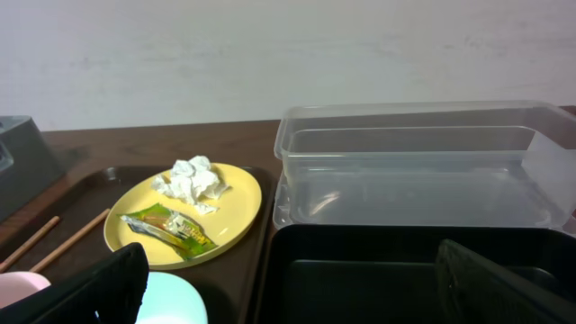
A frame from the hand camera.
**If the tissue is the target, which direction of camera turn would worsen the aim, left or right?**
Right

**If this photo were printed mirror-reversed across a two-page spread, which page would the tissue be on, left or right?**
Right

**If one arm comes in from the left edge of the photo and another from the right, which arm is nearer to the pink bowl @ column 21, row 283, right or left?**
Left

